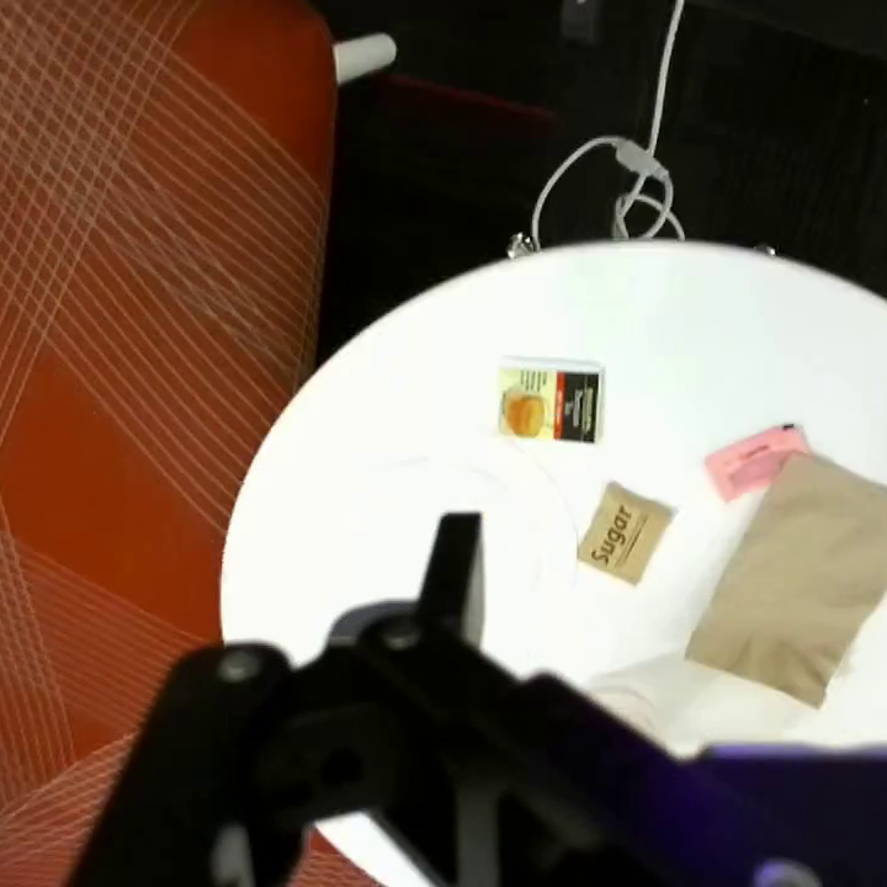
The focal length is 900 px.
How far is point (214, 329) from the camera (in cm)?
84.4
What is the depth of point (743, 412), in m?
0.57
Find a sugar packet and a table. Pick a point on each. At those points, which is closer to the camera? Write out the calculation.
Sugar packet: at (628, 532), depth: about 60.4 cm
Table: at (744, 315), depth: about 54.5 cm
Depths: 54.5 < 60.4
Closer: table
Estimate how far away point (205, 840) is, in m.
0.08
